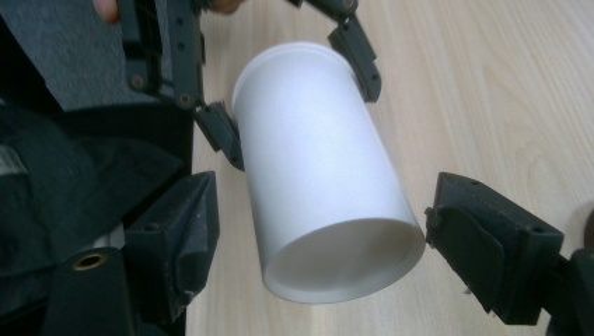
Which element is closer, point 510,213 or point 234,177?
point 510,213

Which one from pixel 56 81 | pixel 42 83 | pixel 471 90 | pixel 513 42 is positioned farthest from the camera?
pixel 56 81

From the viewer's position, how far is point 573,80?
0.262 meters

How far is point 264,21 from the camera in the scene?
25.1cm

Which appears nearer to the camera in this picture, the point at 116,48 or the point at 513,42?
the point at 513,42

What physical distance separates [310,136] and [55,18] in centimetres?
125.6

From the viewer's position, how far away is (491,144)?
231 millimetres

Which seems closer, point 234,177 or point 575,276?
point 575,276

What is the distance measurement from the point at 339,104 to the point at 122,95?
962 mm

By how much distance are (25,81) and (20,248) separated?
0.234 meters

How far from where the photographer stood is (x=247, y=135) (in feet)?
0.410

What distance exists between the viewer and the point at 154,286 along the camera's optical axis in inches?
2.64

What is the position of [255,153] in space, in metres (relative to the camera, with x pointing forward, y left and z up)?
(0.116, 0.015, 0.006)

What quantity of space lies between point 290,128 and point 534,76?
26.4 cm

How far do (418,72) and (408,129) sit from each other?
0.056 metres

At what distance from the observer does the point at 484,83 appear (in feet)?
0.827

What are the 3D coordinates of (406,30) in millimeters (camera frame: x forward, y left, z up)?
(265, -97, 122)

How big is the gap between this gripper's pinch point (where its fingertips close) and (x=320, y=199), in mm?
19

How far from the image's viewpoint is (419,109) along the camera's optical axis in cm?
23.6

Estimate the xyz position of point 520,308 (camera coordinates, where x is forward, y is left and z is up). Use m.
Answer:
(0.068, -0.050, -0.031)

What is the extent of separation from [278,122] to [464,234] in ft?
0.232

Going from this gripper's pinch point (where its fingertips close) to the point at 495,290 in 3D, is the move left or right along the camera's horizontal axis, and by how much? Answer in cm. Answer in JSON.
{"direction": "right", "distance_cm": 3.8}

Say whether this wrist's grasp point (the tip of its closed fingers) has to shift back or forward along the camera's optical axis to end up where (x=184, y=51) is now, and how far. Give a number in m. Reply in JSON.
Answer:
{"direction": "forward", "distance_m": 0.020}

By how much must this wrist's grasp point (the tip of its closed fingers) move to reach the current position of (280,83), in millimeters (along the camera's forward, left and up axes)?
(12, 15, 43)

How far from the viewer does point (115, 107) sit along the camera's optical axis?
0.403m

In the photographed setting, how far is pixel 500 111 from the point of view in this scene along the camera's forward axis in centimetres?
24.3

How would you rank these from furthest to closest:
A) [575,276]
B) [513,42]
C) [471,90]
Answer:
1. [513,42]
2. [471,90]
3. [575,276]
